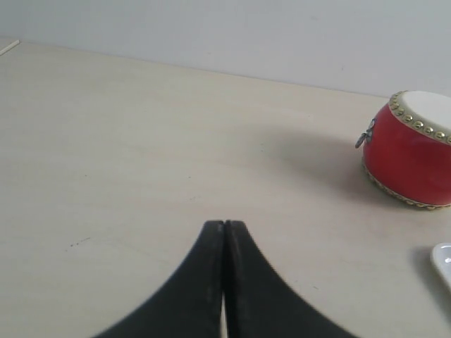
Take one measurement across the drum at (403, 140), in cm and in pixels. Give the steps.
True span ~ 13.5 cm
Opposite edges: (403, 91), (403, 201)
Span in the image = 201 - 91 = 110 px
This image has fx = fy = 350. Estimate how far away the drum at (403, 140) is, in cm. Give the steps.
Distance from the camera = focal length * true span / span in the image = 350 * 13.5 / 110 = 43.0 cm
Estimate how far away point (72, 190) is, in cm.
36.8
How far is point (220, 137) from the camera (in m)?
0.493
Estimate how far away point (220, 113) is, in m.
0.549
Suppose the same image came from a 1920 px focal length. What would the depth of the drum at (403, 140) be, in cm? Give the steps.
Distance from the camera = focal length * true span / span in the image = 1920 * 13.5 / 110 = 235.6 cm
